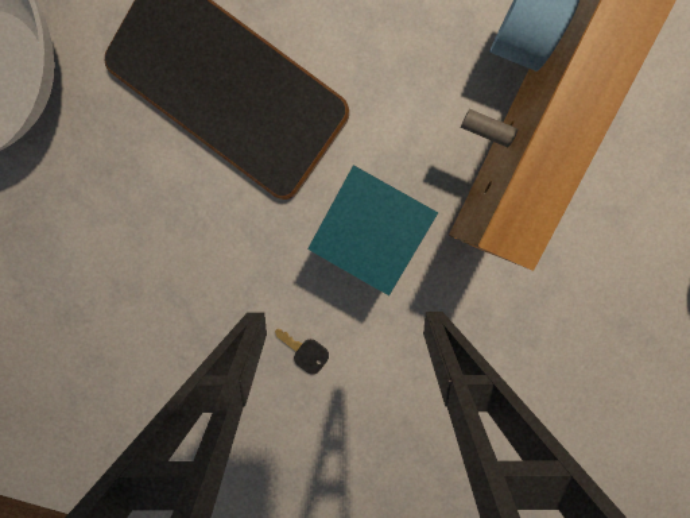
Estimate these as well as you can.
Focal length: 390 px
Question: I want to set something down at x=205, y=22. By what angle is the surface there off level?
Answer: 0°

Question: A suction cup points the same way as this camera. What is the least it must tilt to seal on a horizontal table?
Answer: 9°

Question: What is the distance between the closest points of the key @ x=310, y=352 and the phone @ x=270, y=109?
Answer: 8.4 cm

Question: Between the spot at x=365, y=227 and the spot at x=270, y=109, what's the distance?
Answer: 10.0 cm

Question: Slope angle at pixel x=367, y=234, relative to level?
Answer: 0°

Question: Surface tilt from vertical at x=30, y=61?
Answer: 90°

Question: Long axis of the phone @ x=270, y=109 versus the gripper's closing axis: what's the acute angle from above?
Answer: 37°

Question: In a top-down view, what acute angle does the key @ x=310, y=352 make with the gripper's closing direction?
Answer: 37°

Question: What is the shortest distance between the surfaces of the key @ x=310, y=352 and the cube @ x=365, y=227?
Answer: 5.9 cm

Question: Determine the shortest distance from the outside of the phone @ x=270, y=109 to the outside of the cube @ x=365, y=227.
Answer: 2.5 cm

